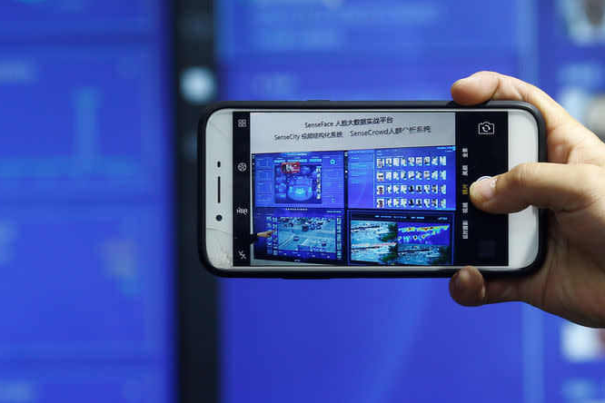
depth at the smartphone at (x=362, y=188): 43.4 centimeters
the smartphone at (x=362, y=188) / pixel (x=118, y=201) distance: 25.4 centimeters
measured distance pixel (x=534, y=19) to pixel (x=222, y=32): 19.9 centimeters
depth at pixel (x=222, y=32): 63.5 centimeters
viewer distance to pixel (x=118, y=201): 64.6 centimeters
estimated depth of pixel (x=534, y=19): 61.6 centimeters
